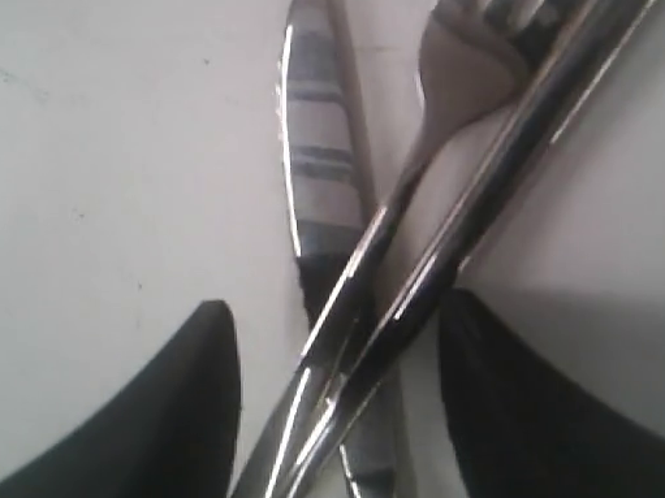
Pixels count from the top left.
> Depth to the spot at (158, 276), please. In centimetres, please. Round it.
15 cm
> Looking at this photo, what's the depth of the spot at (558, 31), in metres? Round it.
0.11 m
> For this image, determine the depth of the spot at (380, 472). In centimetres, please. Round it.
13 cm
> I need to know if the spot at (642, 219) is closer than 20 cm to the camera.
yes
